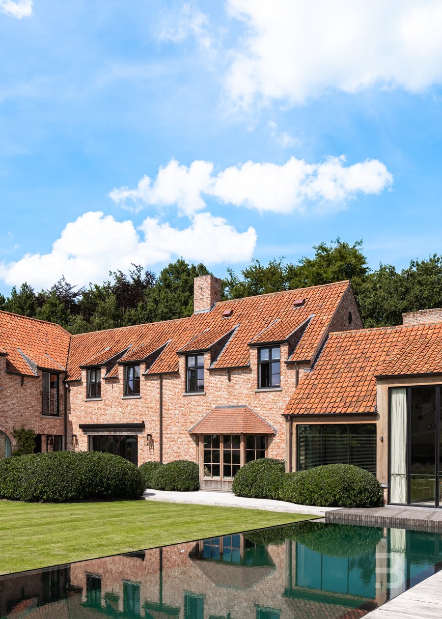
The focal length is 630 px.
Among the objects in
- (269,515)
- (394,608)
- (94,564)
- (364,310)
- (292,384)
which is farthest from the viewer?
(364,310)

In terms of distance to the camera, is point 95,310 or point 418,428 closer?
point 418,428

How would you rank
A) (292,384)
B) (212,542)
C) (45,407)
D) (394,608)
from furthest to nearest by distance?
1. (45,407)
2. (292,384)
3. (212,542)
4. (394,608)

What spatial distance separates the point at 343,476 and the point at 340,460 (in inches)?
90.7

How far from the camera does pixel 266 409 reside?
25.9m

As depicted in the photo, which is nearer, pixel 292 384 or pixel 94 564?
pixel 94 564

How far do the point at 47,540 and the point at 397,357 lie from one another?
44.5 ft

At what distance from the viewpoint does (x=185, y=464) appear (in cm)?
2652

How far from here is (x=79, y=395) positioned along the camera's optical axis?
32.8m

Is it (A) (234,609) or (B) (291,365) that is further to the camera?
(B) (291,365)

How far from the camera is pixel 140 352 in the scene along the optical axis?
3108 centimetres

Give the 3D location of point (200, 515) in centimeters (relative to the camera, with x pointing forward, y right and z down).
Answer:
(1853, -61, 602)

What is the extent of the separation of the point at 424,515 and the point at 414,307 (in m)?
22.4

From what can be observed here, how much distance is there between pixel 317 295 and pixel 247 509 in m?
11.5

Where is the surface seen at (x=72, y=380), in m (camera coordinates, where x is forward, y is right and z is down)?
(33.03, -7.76, 3.73)

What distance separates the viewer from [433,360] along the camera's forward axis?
2081 cm

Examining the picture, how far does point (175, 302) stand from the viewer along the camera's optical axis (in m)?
49.8

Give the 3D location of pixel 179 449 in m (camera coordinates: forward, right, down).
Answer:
(28.11, -1.84, 6.23)

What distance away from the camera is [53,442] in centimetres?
3244

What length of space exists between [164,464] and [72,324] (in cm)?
2343

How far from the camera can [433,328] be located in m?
23.4

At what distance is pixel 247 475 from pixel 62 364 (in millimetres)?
14865

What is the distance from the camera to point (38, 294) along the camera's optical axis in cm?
5600
